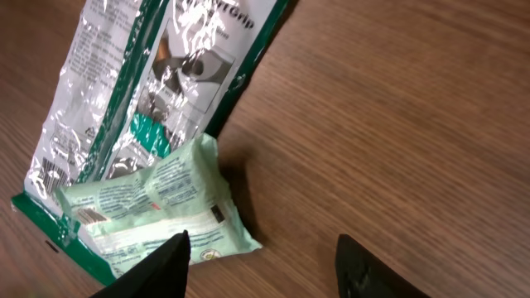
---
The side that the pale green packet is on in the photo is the left.
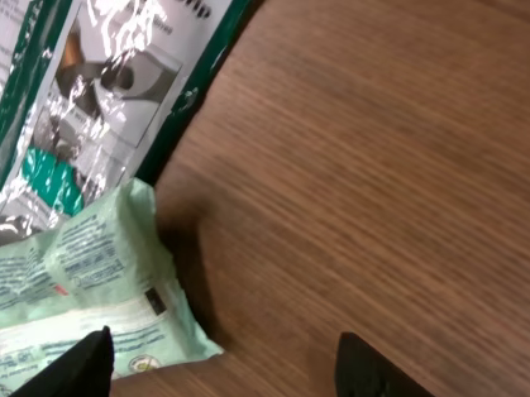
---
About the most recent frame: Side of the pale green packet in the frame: left.
